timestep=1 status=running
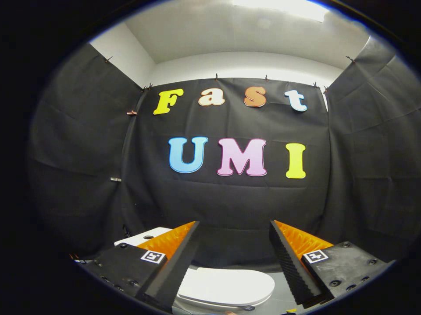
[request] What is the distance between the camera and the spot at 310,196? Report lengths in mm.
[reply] ~889 millimetres
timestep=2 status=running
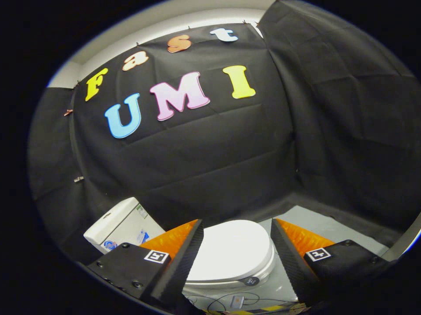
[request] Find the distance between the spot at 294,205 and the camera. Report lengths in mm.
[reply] ~980 millimetres
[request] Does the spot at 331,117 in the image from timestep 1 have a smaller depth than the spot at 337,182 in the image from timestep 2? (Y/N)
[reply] N
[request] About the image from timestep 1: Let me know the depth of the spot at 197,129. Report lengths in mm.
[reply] ~1260 millimetres
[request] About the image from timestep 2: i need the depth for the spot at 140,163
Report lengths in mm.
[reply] ~975 millimetres
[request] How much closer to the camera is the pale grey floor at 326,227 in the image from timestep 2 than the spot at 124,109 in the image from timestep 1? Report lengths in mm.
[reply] 841 millimetres
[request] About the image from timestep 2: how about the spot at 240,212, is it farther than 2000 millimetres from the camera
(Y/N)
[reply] N
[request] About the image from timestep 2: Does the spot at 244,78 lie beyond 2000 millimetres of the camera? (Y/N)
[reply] N
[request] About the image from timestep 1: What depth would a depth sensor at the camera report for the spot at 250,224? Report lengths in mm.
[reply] ~928 millimetres
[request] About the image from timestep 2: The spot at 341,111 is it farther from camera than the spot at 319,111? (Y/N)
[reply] N
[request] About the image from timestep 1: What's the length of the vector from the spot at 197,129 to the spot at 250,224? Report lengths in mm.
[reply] ~1000 millimetres
